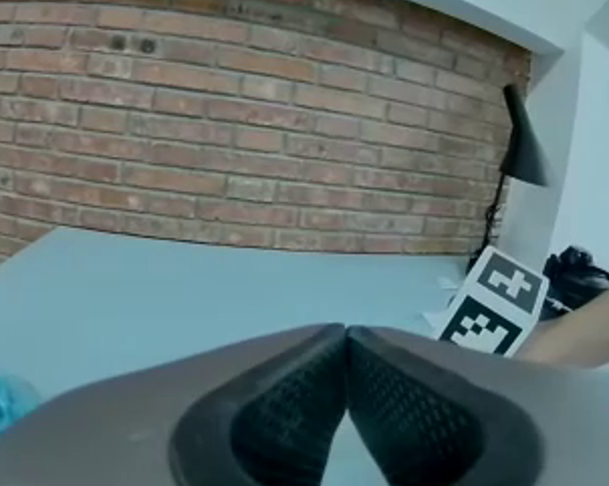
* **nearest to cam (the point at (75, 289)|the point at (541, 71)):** The point at (75, 289).
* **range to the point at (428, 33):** 62.6 cm.
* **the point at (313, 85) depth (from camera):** 64.6 cm.
